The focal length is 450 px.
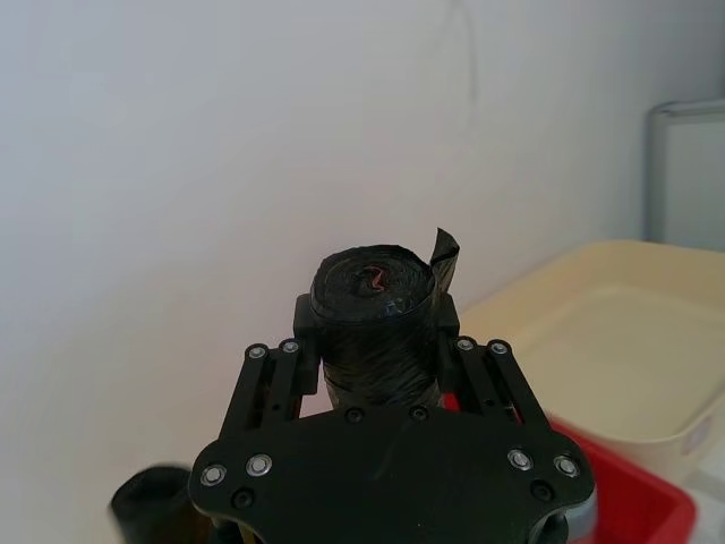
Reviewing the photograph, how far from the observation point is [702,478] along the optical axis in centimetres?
36.3

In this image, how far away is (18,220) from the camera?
0.937ft

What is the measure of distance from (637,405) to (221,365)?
43.6cm

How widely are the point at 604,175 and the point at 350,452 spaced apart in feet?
2.294

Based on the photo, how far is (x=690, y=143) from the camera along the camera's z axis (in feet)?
2.128

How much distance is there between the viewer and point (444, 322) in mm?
165

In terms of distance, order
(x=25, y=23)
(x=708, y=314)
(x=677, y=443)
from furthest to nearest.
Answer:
(x=708, y=314) > (x=677, y=443) > (x=25, y=23)

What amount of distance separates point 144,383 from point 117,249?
0.113 m

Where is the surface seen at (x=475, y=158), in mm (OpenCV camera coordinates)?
(134, -136, 525)

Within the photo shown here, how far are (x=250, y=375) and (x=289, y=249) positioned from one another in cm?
28.1

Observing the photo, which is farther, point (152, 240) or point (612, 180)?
point (612, 180)

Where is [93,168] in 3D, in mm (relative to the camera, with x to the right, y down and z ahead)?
(-183, -72, 302)

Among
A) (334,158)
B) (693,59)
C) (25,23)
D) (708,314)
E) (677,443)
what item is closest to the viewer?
(25,23)

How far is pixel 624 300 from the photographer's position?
2.158 feet

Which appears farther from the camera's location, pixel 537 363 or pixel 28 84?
pixel 537 363

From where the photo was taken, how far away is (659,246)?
0.614 m

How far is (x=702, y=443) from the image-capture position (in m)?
0.354

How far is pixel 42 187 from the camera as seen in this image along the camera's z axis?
288mm

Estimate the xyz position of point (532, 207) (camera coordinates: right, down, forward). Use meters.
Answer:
(0.234, -0.090, 0.608)

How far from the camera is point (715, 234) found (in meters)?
0.670

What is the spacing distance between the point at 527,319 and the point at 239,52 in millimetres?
504

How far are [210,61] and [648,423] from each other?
525 millimetres

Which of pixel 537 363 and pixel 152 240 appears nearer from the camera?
pixel 152 240
